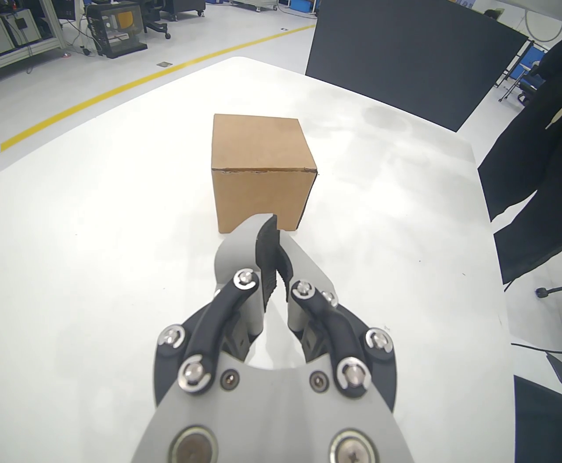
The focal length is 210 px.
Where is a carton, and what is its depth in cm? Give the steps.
Pixel: (258, 176)
Endpoints: (211, 173), (317, 173)
Apparent size = 317 − 211 = 106 px
Real size ≈ 8.1 cm
Depth = focal length × real size / apparent size = 210 × 8.1 / 106 = 16.0 cm
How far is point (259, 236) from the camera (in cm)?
10.1
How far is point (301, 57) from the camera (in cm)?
266.8
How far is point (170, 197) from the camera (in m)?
0.23
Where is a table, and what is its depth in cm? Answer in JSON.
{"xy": [109, 219], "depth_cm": 20.9}
